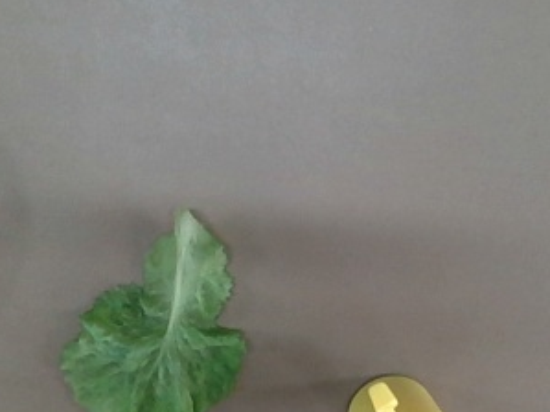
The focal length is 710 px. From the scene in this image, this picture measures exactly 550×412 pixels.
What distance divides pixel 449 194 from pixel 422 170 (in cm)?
2.5

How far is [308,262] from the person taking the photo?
490 millimetres

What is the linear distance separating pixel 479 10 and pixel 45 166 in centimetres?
29.9

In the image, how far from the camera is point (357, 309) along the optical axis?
1.629 feet

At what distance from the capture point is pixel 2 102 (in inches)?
18.31

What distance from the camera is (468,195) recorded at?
0.491 meters

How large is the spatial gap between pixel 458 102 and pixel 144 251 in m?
0.231

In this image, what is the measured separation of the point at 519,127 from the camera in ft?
1.600

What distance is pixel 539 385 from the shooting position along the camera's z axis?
1.677ft

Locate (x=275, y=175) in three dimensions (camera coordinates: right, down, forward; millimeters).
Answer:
(-1, -19, 482)

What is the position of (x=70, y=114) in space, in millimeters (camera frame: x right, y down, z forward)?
(-134, -59, 469)

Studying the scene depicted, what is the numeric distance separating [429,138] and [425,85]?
0.113ft

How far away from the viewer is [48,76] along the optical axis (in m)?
0.465

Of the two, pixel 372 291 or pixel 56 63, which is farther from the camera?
pixel 372 291

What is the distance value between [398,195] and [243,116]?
4.57 inches

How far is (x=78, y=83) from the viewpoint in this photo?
1.532 feet

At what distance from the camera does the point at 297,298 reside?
0.493 metres

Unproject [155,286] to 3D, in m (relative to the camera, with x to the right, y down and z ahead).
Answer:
(-0.081, 0.055, 0.476)

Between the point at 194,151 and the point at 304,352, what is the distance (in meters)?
0.159
